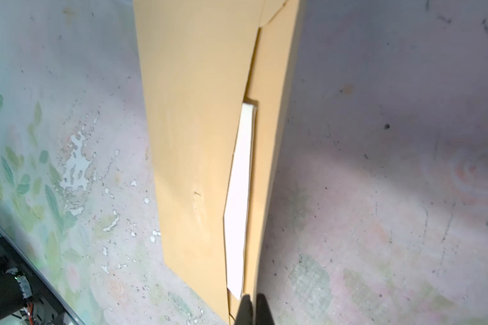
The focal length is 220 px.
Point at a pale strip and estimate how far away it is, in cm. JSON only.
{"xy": [239, 197], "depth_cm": 11.9}
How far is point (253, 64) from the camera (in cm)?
9.4
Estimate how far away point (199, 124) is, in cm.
12.5
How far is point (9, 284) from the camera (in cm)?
35.0
